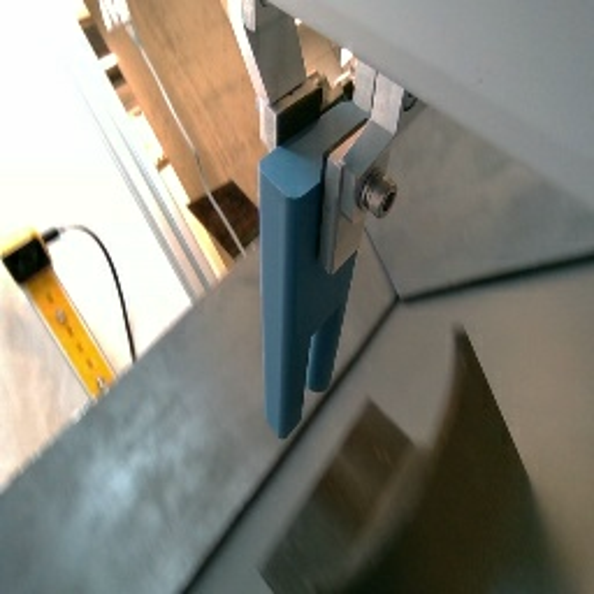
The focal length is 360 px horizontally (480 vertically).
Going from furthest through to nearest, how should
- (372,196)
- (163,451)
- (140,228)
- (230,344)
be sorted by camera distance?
(140,228)
(230,344)
(163,451)
(372,196)

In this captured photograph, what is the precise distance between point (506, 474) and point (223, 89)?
10.864 feet

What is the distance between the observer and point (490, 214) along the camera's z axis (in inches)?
14.27

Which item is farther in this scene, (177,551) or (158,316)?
(158,316)

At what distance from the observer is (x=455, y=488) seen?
168 millimetres

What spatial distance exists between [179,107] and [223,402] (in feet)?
9.548

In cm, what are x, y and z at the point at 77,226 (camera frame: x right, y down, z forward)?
(-28.0, -7.2, 47.5)

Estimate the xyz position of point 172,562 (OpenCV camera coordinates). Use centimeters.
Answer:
(-10.5, 17.7, 32.3)

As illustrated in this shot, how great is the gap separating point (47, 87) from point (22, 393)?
32.1 cm

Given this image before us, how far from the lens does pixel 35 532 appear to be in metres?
0.345

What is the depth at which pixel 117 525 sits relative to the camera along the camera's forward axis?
0.343 metres

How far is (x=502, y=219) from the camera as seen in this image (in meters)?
0.350

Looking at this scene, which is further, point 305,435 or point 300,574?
point 305,435

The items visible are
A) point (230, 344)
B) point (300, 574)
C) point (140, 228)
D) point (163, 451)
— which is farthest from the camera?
point (140, 228)

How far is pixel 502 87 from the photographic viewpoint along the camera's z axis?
6.0cm

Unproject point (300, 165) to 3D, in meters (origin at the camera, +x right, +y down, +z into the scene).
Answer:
(0.003, -0.033, 0.121)

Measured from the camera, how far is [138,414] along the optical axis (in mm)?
404

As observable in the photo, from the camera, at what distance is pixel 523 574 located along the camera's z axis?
6.55 inches

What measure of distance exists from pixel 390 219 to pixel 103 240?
0.412 meters

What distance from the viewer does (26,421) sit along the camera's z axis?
0.456 metres

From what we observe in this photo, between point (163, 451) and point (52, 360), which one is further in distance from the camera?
point (52, 360)

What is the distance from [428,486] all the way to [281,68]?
0.461ft

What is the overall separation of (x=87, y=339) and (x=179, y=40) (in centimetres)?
304.5
